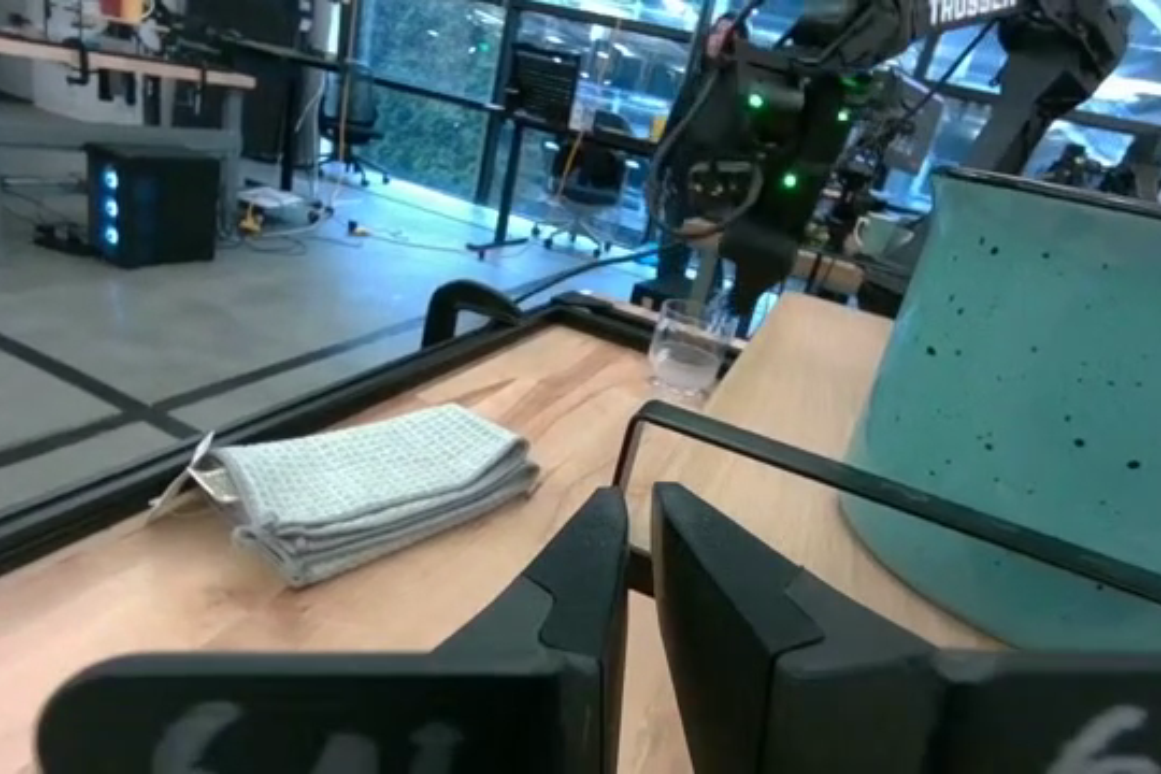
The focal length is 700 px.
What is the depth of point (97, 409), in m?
2.015
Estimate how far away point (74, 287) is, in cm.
278.8
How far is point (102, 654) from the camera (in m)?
0.280
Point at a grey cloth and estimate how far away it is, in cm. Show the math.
Pixel: (345, 493)
Edge pixels: (234, 523), (532, 464)
Span in the image = sqrt((532 - 234)**2 + (523 - 464)**2) = 304 px
Real span ~ 17.7 cm
Distance = focal length * real span / span in the image = 700 * 17.7 / 304 = 40.8 cm
